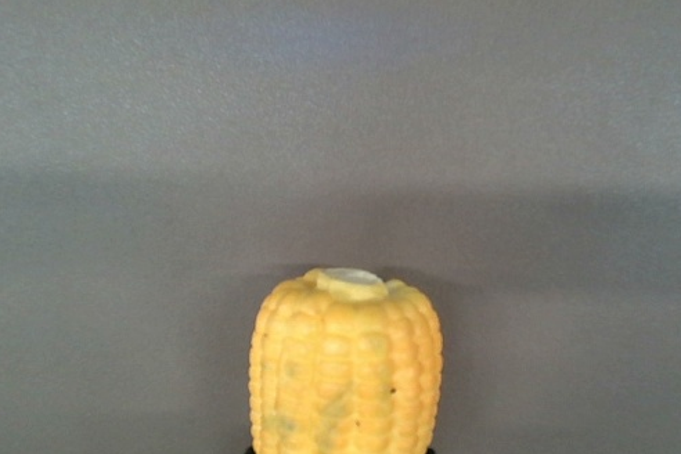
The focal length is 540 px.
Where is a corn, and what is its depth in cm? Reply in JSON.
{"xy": [345, 359], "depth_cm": 12.3}
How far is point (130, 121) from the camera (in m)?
0.15
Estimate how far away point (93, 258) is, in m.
0.16
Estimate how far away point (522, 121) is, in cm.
15.1
